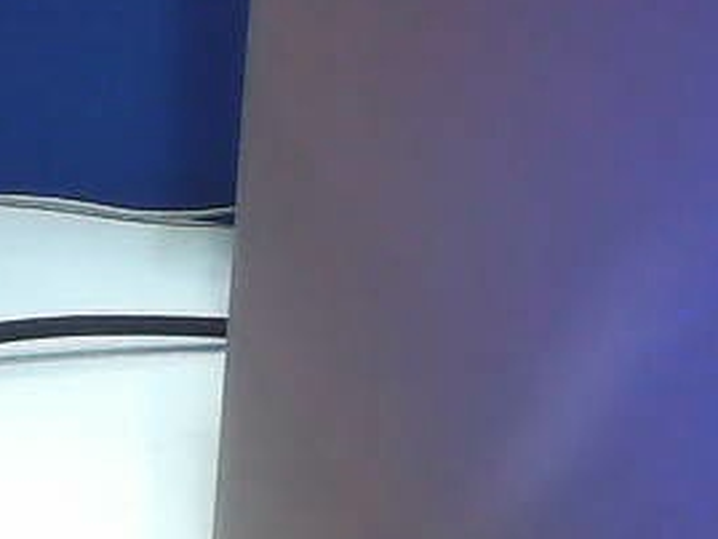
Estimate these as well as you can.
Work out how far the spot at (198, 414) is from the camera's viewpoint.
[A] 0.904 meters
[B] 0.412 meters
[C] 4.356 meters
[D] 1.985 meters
[B] 0.412 meters
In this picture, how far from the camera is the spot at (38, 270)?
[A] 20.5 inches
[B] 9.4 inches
[A] 20.5 inches
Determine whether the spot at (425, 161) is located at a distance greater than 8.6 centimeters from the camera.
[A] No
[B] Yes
[B] Yes
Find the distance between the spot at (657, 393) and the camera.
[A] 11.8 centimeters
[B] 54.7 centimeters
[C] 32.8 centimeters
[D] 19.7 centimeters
[D] 19.7 centimeters
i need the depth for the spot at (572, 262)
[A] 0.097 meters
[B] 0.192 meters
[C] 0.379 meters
[B] 0.192 meters
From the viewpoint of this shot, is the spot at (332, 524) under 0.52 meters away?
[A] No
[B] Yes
[B] Yes
